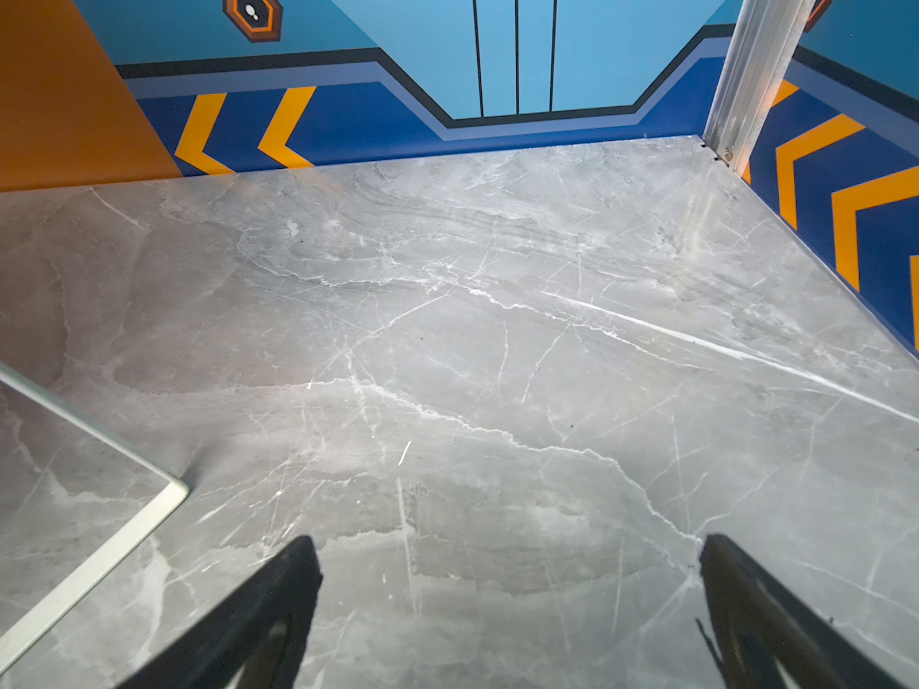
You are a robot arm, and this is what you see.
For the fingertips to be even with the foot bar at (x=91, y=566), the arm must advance 1.5in.
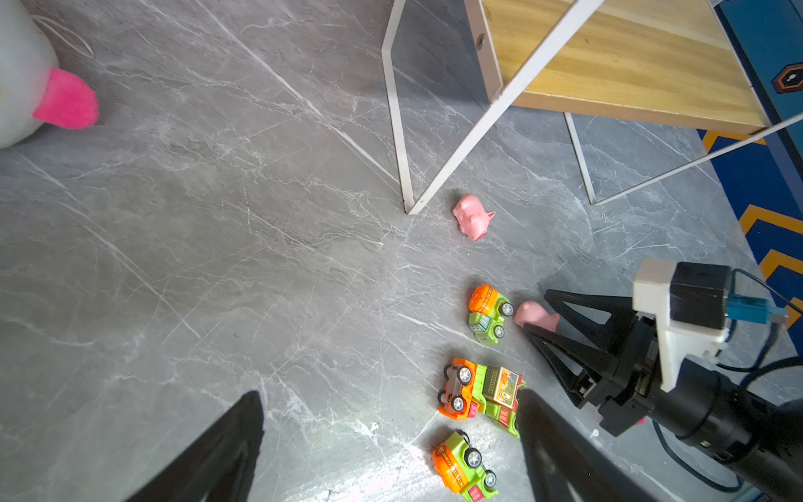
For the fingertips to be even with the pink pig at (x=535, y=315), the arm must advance 6.8in.
